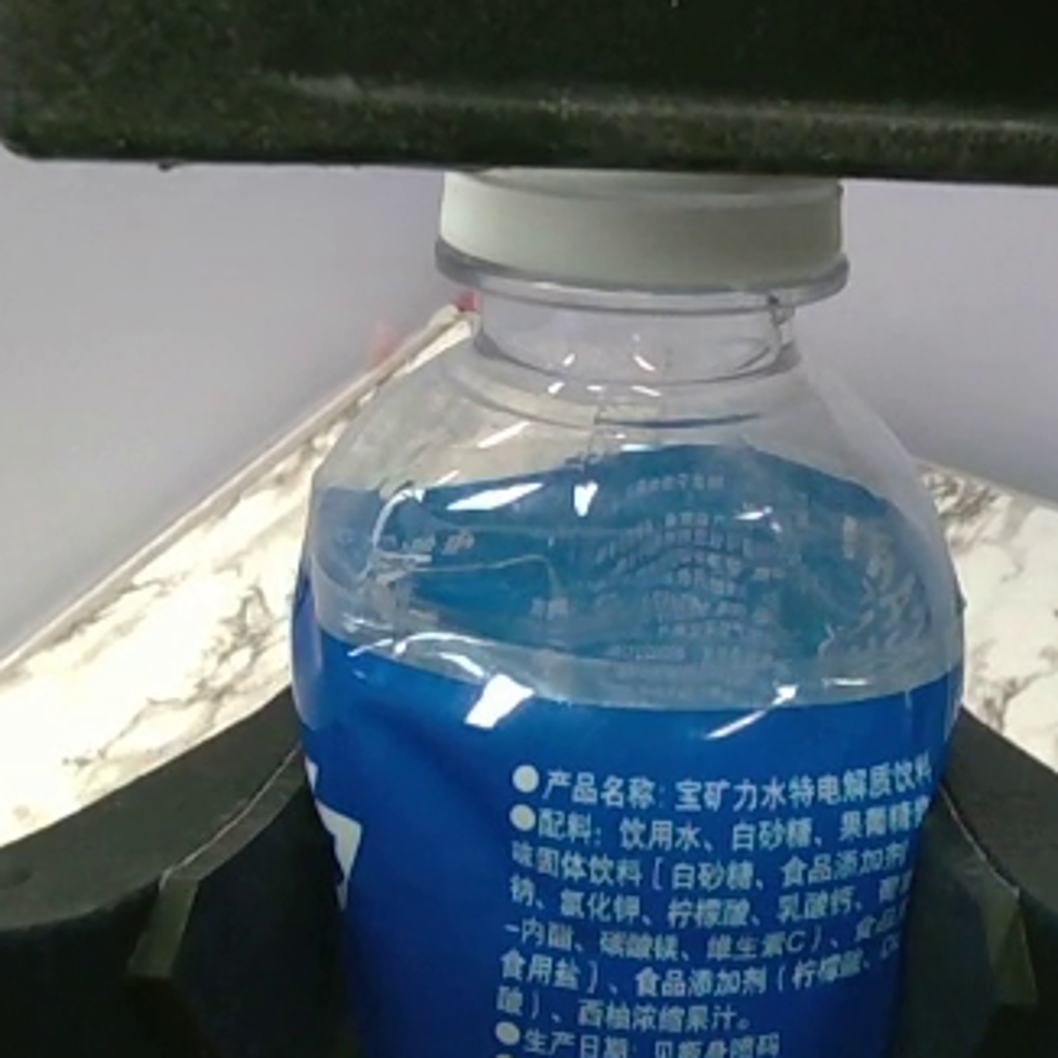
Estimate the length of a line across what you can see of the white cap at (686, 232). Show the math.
Real size ≈ 3.0 cm
Endpoints: (443, 225), (838, 237)
Size in the image = sqrt((838 - 443)^2 + (237 - 225)^2) = 395 px
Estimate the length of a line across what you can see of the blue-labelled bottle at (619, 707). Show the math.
Real size ≈ 4.9 cm
Endpoints: (300, 707), (955, 707)
Size in the image = 955 - 300 = 655 px
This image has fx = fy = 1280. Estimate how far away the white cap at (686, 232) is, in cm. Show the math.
Distance from the camera = focal length * real size / size in the image = 1280 * 3.0 / 395 = 9.7 cm
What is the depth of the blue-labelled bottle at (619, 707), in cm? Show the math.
Distance from the camera = focal length * real size / size in the image = 1280 * 4.9 / 655 = 9.6 cm
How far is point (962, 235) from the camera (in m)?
0.812
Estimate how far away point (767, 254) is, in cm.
9.2
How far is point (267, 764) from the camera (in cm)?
9.7
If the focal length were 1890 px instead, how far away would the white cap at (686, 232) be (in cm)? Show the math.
Distance from the camera = focal length * real size / size in the image = 1890 * 3.0 / 395 = 14.4 cm
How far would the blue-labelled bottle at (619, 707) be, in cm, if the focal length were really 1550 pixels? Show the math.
Distance from the camera = focal length * real size / size in the image = 1550 * 4.9 / 655 = 11.6 cm
